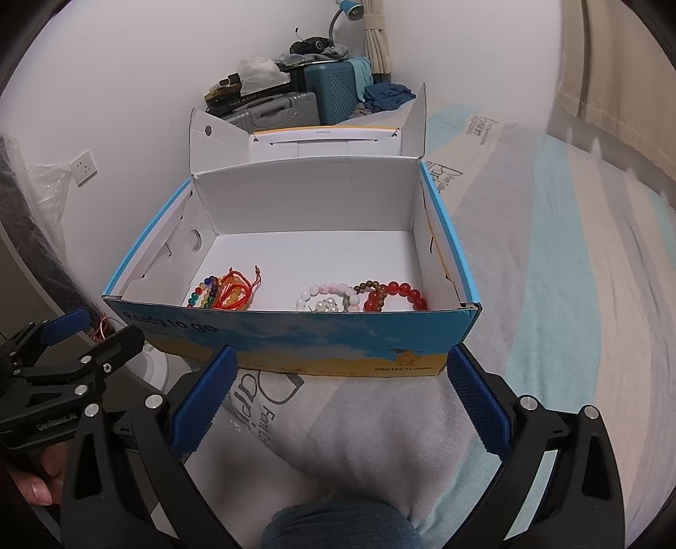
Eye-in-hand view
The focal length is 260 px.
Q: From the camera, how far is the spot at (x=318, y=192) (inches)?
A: 13.8
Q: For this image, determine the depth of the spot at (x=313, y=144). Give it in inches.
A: 20.3
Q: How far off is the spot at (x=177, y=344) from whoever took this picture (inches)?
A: 9.0
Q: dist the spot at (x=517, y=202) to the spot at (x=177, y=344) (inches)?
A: 24.7
